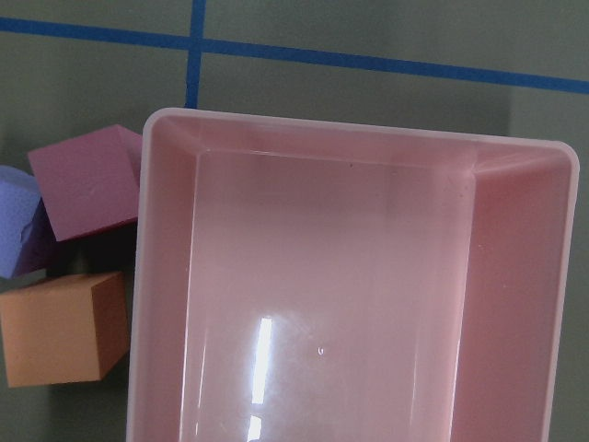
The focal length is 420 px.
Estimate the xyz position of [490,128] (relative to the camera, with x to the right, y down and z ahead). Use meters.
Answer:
(0.159, -0.074, 0.344)

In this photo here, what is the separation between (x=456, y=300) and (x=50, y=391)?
0.34m

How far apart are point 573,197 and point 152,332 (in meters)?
0.27

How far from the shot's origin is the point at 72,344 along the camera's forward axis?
11.03 inches

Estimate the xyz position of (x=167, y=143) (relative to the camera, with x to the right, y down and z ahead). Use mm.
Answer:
(-77, -46, 258)

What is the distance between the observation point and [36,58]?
32.1 cm

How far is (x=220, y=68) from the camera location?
329 mm

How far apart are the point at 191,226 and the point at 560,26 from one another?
337 millimetres

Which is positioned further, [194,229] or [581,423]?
[581,423]

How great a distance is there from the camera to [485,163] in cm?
30.6

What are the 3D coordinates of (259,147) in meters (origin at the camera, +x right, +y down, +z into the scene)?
(-0.027, -0.054, 0.318)

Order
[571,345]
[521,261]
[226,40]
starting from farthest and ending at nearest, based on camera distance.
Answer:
1. [571,345]
2. [226,40]
3. [521,261]

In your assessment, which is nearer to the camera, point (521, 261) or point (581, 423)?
point (521, 261)

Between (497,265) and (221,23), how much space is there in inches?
10.90

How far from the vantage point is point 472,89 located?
34.1 centimetres

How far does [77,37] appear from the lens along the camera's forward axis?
322 millimetres

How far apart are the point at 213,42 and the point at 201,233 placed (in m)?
0.15

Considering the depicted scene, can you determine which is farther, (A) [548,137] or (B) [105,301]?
(A) [548,137]

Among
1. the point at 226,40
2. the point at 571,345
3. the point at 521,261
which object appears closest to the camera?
the point at 521,261

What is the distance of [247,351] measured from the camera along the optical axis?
1.120ft

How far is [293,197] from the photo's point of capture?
0.34 meters

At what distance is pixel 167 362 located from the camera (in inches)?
11.70

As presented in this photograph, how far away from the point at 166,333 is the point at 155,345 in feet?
0.07
